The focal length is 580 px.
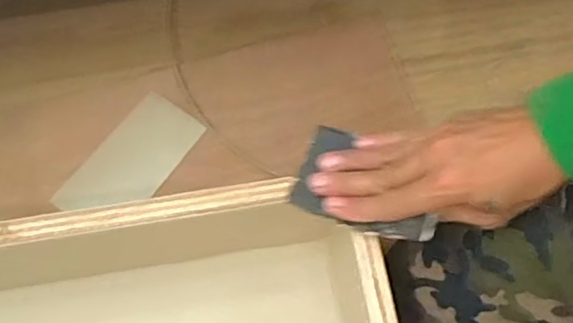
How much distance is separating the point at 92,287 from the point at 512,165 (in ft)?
1.362

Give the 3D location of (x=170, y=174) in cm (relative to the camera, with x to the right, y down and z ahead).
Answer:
(-12.7, 1.4, 63.3)

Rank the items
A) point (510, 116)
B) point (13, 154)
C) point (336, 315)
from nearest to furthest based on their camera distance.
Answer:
point (510, 116) → point (336, 315) → point (13, 154)

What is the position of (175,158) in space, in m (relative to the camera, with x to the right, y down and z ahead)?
(-0.123, -0.003, 0.640)

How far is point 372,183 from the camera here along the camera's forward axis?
17.50 inches

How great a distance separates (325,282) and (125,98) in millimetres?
309

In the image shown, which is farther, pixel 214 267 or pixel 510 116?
pixel 214 267

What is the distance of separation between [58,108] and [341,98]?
0.325 meters

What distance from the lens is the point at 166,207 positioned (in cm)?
45.9

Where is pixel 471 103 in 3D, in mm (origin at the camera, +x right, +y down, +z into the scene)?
(219, -69, 685)

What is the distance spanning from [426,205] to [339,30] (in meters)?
0.360

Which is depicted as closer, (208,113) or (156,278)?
(156,278)

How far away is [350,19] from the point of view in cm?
72.3

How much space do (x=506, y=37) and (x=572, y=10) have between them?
10.5 centimetres

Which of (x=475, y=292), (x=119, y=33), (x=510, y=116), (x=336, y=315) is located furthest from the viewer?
(x=119, y=33)

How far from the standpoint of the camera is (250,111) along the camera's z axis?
0.659m

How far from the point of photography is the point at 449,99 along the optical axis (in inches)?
27.01

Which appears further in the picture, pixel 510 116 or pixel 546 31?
pixel 546 31

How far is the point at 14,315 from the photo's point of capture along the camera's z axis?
57.1 cm

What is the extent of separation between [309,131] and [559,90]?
31.0cm

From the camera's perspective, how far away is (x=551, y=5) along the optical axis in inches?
29.64

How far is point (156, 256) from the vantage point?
59.0 centimetres

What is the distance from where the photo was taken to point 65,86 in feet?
2.211
